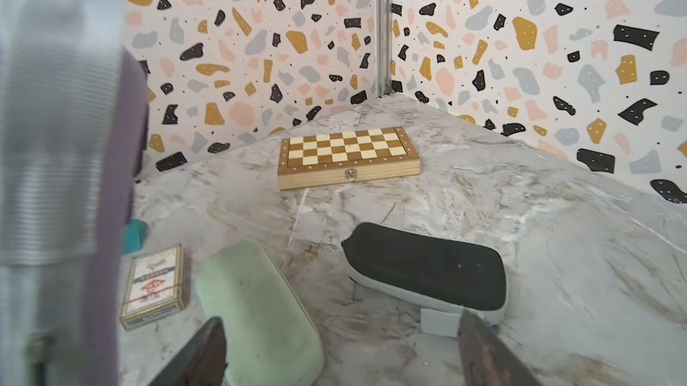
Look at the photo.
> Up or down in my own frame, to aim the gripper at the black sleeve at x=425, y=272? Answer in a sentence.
It's down.
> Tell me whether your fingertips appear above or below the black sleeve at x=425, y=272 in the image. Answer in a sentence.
In the image, the fingertips are below the black sleeve at x=425, y=272.
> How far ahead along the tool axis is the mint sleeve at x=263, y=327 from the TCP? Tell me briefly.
Approximately 0.134m.
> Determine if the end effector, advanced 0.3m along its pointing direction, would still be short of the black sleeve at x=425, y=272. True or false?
False.
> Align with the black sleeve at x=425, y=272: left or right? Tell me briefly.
Right, I think.
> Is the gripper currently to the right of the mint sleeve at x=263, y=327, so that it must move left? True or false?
True.
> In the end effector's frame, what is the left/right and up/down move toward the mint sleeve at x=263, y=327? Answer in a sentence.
Move the gripper 0.075m to the left and 0.182m down.
